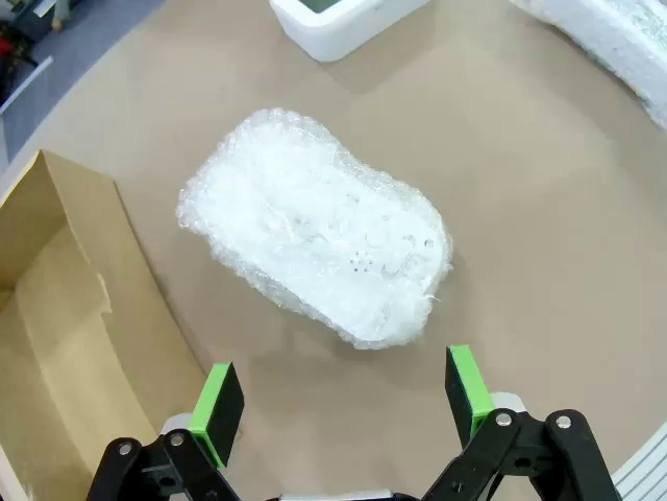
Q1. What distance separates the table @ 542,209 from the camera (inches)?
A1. 9.2 in

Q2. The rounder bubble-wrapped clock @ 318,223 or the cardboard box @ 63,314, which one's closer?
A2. the rounder bubble-wrapped clock

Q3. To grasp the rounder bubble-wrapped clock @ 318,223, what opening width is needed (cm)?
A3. 8.9 cm

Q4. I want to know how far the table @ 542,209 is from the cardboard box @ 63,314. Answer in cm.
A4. 40.7 cm

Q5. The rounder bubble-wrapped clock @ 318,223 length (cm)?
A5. 14.5 cm

